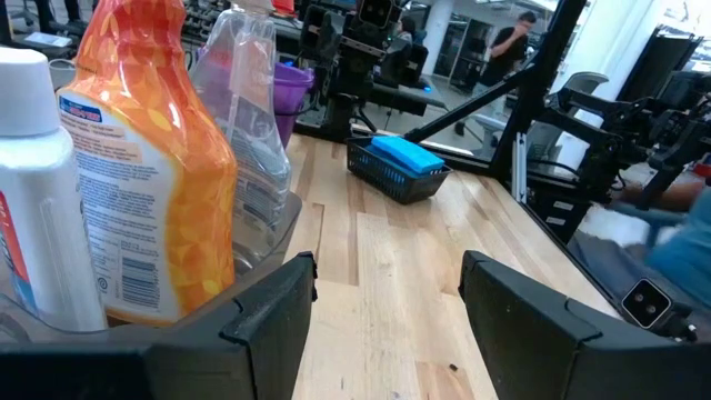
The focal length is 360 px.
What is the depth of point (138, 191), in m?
0.205
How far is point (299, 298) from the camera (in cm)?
8.5
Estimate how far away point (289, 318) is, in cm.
7.8
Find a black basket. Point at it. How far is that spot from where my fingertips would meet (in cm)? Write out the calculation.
Where the fingertips would meet: at (391, 266), depth ≈ 11.0 cm
Black basket: at (408, 188), depth ≈ 53.0 cm
Ahead = object depth − fingertip depth = 53.0 − 11.0 = 42.0 cm
Right of the fingertips ≈ 6.3 cm
Down from the fingertips ≈ -4.2 cm
Straight-line distance = √(ahead² + right² + down²) = √(42.0² + 6.3² + (-4.2)²) = 42.7 cm
